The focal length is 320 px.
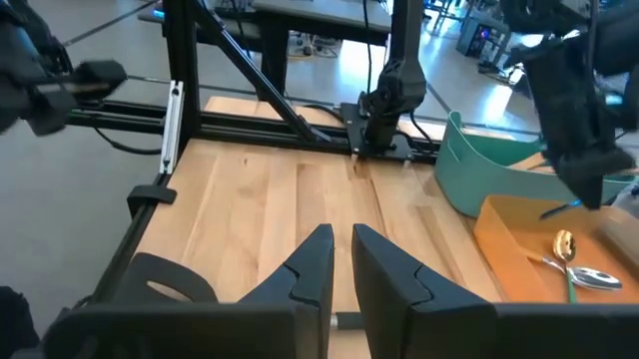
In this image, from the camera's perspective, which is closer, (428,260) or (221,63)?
(428,260)

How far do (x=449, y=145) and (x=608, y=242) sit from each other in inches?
12.05

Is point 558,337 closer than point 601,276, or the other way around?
point 558,337

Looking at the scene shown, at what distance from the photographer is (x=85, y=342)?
0.04 metres

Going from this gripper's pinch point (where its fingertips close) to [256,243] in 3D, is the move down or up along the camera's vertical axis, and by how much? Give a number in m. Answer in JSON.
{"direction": "down", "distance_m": 0.065}

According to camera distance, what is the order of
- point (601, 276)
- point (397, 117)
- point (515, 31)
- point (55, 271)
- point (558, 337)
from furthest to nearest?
1. point (55, 271)
2. point (397, 117)
3. point (601, 276)
4. point (515, 31)
5. point (558, 337)

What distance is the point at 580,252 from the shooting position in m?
0.52

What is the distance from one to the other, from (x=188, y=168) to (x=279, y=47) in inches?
24.13

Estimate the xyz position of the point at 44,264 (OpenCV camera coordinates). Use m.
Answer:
(-1.035, 0.319, 1.215)

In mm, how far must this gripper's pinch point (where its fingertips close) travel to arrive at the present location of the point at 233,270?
318

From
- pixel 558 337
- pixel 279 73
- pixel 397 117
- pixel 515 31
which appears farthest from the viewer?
pixel 279 73

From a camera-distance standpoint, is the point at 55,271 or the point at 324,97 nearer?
the point at 55,271

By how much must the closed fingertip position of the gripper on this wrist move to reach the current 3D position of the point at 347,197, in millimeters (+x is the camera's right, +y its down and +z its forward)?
(40, 10, 426)

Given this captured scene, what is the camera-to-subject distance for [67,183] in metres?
1.55

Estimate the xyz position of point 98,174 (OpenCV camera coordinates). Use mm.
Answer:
(-1121, -36, 1645)

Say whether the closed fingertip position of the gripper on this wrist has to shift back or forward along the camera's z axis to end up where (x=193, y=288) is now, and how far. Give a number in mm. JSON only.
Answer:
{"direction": "forward", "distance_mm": 236}

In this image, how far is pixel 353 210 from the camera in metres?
0.51

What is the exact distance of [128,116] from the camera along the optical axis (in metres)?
0.60

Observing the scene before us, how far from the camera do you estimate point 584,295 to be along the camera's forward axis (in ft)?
1.47

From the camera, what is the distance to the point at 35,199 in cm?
144.6

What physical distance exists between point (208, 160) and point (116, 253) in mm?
217

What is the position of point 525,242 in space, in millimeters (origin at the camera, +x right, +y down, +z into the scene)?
(336, 100, 517)

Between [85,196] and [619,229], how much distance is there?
1.86 m

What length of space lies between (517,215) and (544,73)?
0.24 metres

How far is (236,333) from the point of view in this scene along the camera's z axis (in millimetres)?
35

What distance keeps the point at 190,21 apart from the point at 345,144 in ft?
1.09

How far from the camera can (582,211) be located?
517mm
